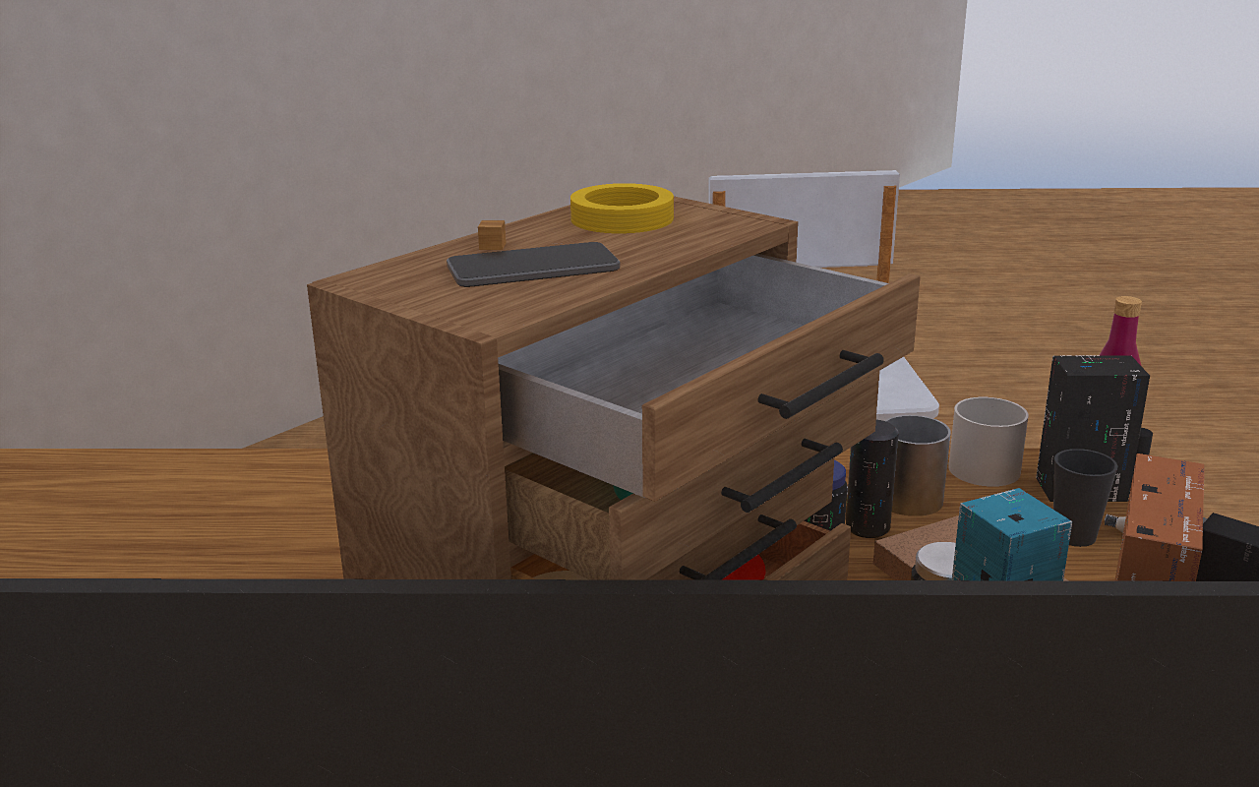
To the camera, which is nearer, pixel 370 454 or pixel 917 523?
pixel 370 454

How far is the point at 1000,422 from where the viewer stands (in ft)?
5.273

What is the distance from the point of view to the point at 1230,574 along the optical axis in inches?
42.91

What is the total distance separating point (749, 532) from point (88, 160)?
227.6 cm

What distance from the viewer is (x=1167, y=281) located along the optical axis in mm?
4591

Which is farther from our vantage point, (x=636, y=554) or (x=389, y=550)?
(x=389, y=550)

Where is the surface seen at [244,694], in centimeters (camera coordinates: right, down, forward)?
(-30.8, 24.0, 97.7)

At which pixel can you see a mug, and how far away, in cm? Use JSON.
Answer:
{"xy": [920, 464], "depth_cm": 146.0}

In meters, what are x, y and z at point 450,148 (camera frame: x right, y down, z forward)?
(-0.540, -0.742, 3.690)

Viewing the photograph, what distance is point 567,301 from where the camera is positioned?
40.35 inches

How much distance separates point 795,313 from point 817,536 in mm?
248

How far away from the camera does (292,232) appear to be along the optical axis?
131.30 inches

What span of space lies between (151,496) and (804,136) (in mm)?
4037

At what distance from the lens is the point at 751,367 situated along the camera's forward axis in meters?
0.954

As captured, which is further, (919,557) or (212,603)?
(919,557)

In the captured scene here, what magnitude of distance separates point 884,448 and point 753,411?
462 millimetres

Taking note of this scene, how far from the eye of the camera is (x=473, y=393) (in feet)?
3.159

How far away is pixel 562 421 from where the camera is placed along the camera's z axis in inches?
37.18
